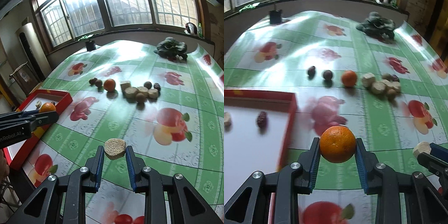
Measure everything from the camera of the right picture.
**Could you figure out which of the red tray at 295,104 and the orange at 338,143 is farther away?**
I think the red tray.

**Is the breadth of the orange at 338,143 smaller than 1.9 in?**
Yes

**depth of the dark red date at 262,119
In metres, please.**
Roughly 0.189 m from the viewpoint.

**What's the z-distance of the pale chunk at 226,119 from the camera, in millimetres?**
Looks like 176 mm.

